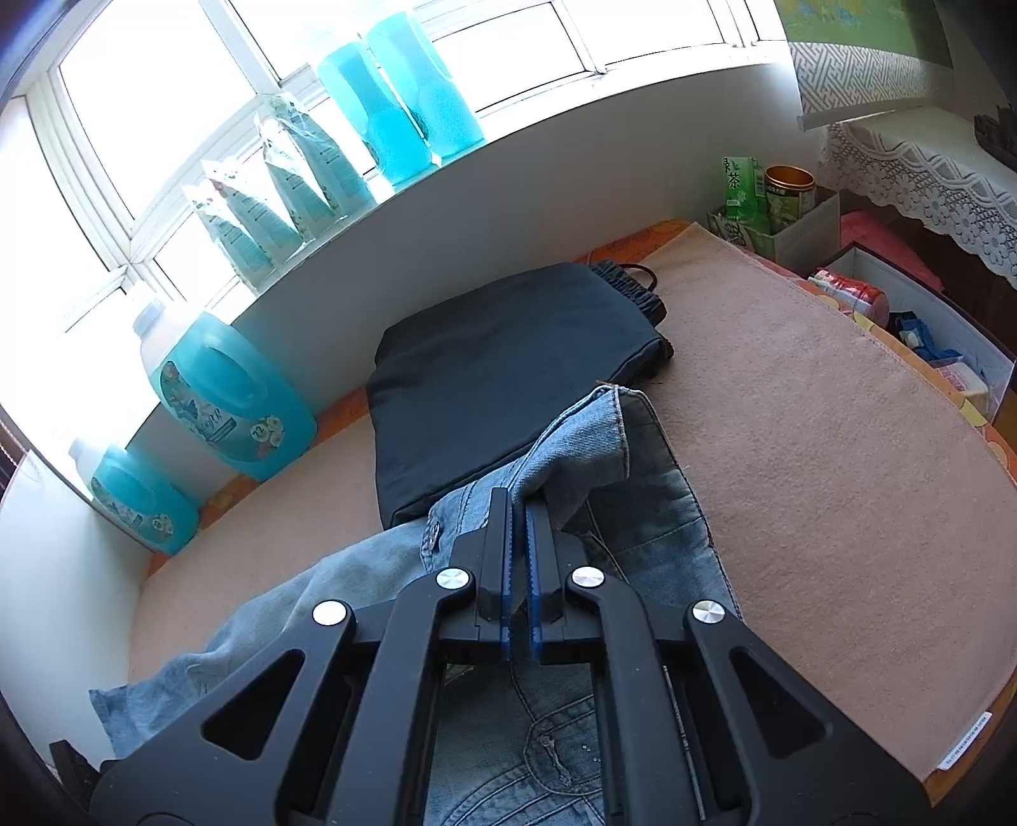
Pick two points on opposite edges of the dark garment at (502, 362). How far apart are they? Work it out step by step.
Actual span ≈ 23.9 cm
Edge pixels: (375, 440), (618, 291)
Span in pixels = √((618 - 375)² + (440 - 291)²) = 285 px
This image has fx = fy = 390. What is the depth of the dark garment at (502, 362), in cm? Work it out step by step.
Depth = focal length · actual span / span in pixels = 390 · 23.9 / 285 = 32.7 cm
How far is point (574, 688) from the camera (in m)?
0.152
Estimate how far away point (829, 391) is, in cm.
20.4
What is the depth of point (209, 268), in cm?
88.5
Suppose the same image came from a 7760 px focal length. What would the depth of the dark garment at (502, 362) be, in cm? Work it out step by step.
Depth = focal length · actual span / span in pixels = 7760 · 23.9 / 285 = 650.8 cm
